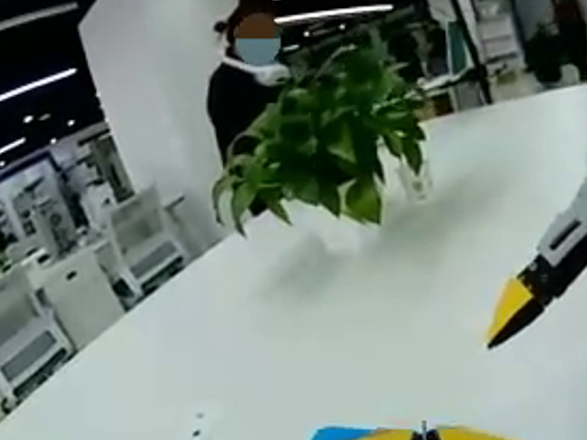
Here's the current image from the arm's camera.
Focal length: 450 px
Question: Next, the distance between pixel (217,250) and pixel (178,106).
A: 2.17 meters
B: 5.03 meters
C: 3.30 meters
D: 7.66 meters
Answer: A

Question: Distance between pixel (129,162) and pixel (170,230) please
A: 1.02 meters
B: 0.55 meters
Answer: A

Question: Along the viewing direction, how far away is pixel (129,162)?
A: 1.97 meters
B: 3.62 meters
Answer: B

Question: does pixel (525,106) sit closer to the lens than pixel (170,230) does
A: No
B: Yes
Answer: B

